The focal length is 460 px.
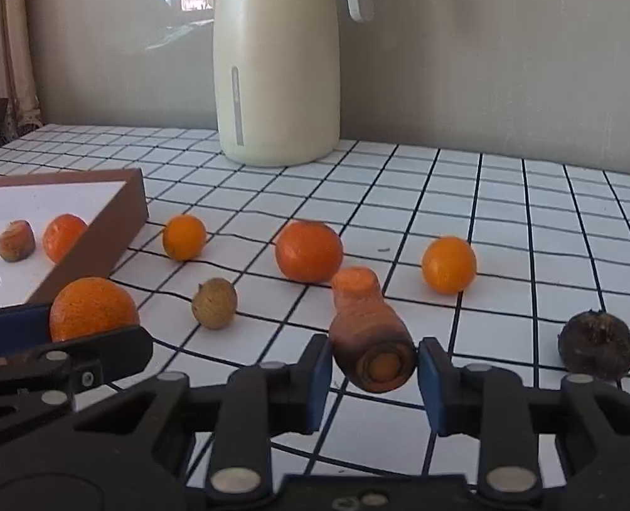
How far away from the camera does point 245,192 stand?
428 mm

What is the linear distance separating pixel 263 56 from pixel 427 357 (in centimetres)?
37.7

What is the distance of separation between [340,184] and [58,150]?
42.9 cm

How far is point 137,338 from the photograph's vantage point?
0.550 ft

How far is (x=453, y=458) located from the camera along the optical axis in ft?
0.599

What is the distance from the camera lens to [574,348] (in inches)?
8.15

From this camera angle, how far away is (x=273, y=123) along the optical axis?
446mm

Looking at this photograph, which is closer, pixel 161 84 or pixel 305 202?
pixel 305 202

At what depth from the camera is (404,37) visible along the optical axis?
0.490m

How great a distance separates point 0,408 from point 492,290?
0.270 metres

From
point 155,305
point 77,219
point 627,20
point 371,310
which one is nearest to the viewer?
point 371,310

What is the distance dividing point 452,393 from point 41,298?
22.6cm

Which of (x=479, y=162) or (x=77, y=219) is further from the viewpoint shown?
(x=479, y=162)

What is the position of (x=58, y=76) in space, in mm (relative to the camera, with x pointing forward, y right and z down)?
(713, -477, -314)

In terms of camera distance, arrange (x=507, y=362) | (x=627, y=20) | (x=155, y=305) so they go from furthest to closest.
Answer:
(x=627, y=20) > (x=155, y=305) > (x=507, y=362)

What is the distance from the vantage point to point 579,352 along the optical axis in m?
0.204

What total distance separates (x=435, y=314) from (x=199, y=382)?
14.0 cm

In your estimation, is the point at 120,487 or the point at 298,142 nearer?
the point at 120,487

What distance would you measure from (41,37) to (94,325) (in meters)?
0.796

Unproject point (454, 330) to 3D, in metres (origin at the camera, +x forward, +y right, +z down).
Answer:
(0.254, 0.078, 0.043)

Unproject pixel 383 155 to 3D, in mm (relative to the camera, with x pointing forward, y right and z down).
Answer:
(493, 73, -108)

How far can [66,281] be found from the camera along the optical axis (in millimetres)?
256

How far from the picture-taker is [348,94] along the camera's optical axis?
0.549 metres
